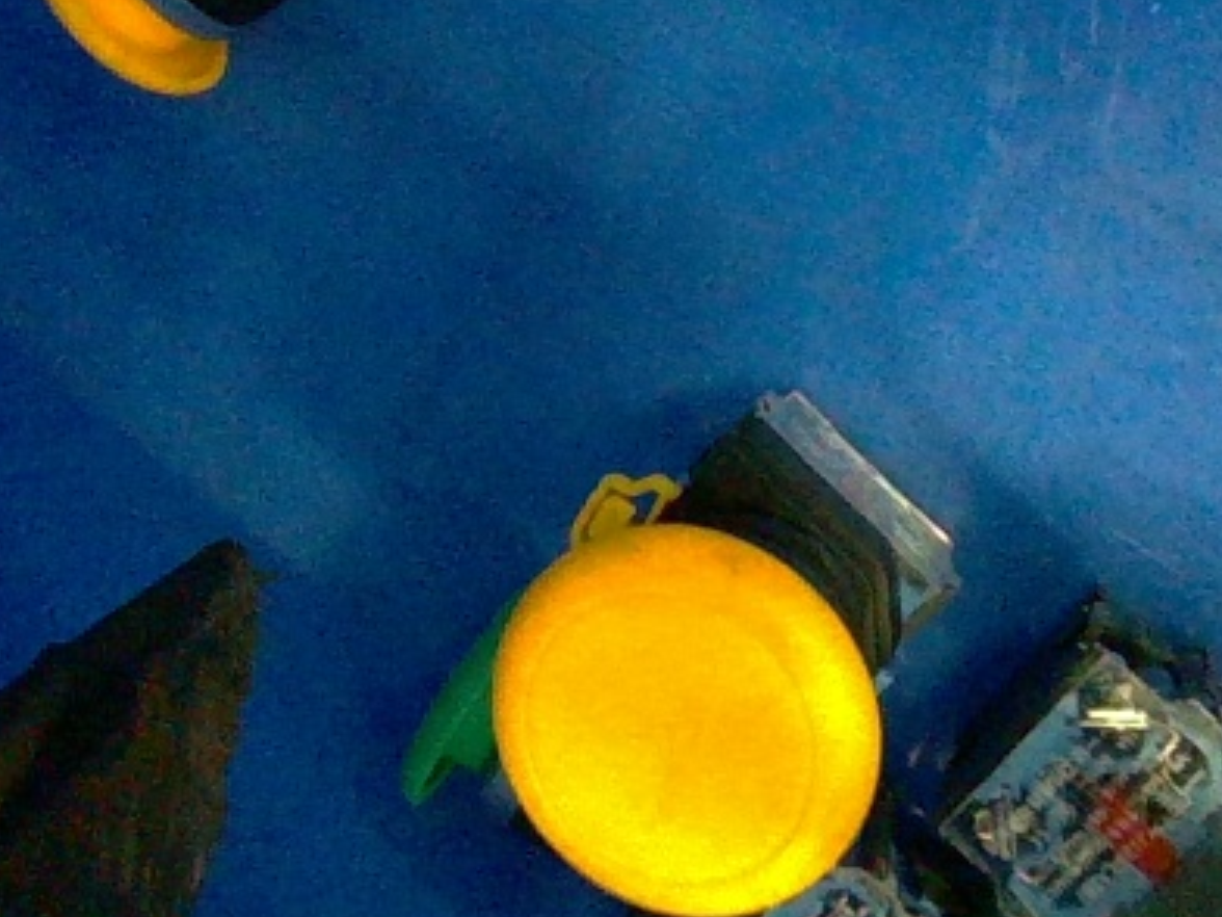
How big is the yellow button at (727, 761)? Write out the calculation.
True size ≈ 3.6 cm
Edges: (542, 577), (831, 865)
Apparent size = √((831 - 542)² + (865 - 577)²) = 408 px
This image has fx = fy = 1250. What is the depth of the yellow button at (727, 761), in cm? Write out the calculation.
Depth = focal length × true size / apparent size = 1250 × 3.6 / 408 = 11.0 cm
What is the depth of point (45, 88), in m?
0.222
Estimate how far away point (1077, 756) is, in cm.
14.5
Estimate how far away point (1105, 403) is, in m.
0.165
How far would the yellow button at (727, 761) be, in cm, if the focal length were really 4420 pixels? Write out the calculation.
Depth = focal length × true size / apparent size = 4420 × 3.6 / 408 = 39.0 cm
